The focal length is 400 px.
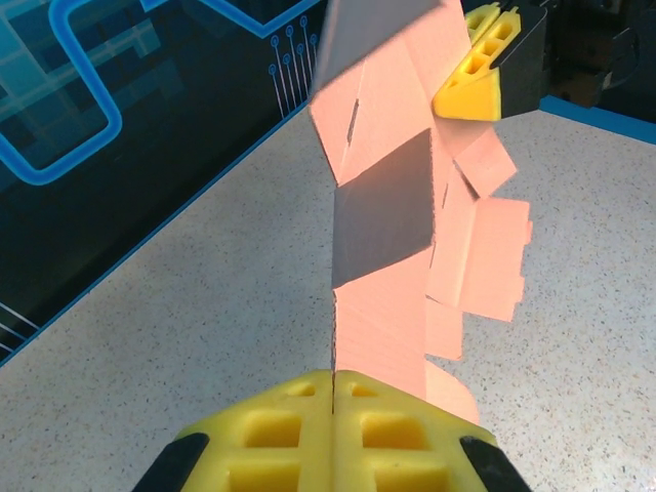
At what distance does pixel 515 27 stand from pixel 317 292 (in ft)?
1.164

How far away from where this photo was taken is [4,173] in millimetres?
413

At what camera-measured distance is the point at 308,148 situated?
66.4cm

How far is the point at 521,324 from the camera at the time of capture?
452 millimetres

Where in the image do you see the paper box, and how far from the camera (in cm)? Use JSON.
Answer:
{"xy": [381, 328], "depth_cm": 16.4}

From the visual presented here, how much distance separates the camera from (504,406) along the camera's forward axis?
40.2 cm

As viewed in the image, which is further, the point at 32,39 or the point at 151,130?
the point at 151,130

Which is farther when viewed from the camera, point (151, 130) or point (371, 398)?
point (151, 130)

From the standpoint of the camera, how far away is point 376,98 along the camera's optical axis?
17.0 cm

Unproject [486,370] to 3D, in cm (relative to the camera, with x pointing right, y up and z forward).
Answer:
(17.0, -13.4, 42.5)

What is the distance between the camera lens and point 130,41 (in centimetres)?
45.7

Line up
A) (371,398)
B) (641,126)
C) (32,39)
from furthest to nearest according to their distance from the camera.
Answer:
(641,126) → (32,39) → (371,398)

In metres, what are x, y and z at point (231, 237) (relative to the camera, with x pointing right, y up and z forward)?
(-0.137, 0.012, 0.564)

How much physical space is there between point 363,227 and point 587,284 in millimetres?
472

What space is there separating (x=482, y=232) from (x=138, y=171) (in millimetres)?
454

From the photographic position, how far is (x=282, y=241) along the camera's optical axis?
0.552 m

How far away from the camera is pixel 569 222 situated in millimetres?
529
